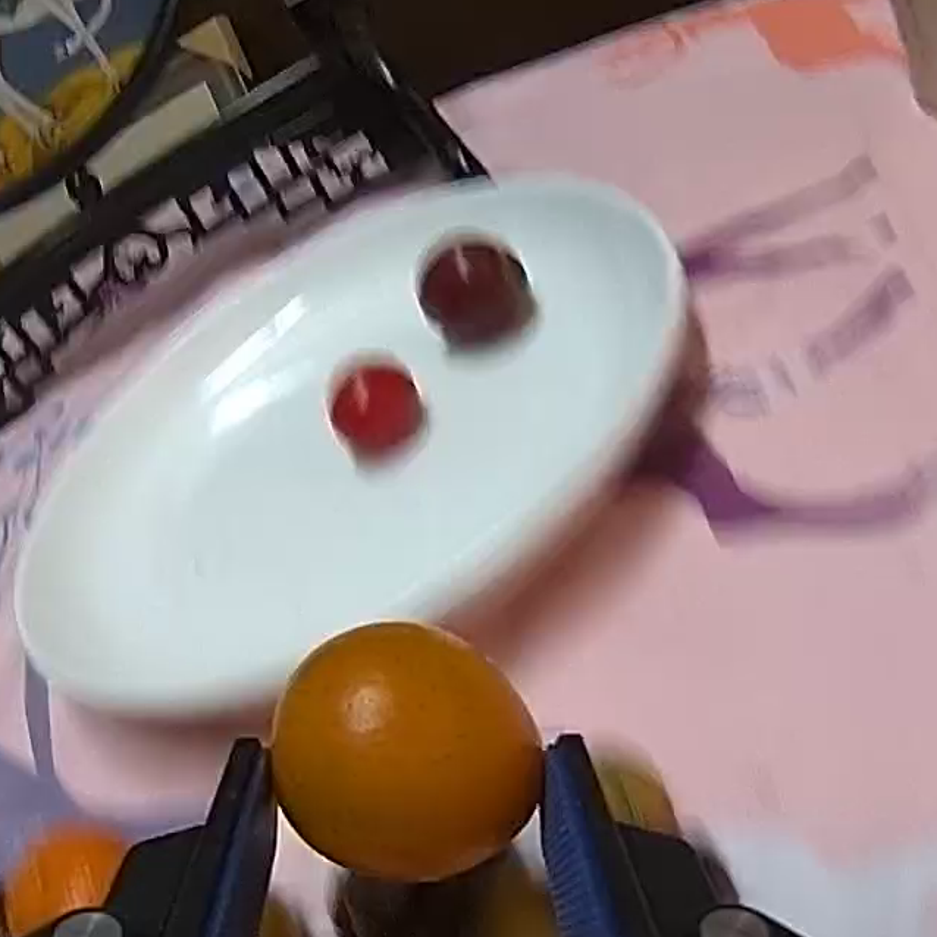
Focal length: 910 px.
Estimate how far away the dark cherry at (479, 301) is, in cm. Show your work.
True size ≈ 3.9 cm
Edge pixels: (449, 242), (499, 340)
Size in pixels = √((499 − 449)² + (340 − 242)²) = 110 px
Depth = focal length × true size / size in pixels = 910 × 3.9 / 110 = 32.3 cm
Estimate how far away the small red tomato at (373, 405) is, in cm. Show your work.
True size ≈ 3.2 cm
Edge pixels: (353, 364), (396, 450)
Size in pixels = √((396 − 353)² + (450 − 364)²) = 96 px
Depth = focal length × true size / size in pixels = 910 × 3.2 / 96 = 30.3 cm
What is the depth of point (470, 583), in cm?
20.2
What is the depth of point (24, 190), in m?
0.453
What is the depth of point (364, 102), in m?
0.464
